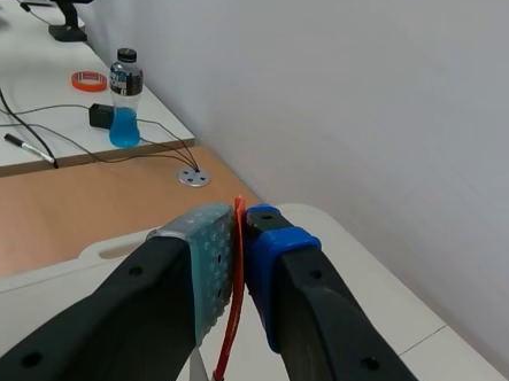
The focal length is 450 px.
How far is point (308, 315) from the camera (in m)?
0.079
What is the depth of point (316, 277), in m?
0.093
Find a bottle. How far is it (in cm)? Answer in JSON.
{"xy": [126, 76], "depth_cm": 94.6}
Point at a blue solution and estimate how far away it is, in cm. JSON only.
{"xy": [123, 131], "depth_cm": 104.0}
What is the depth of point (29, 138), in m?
0.980
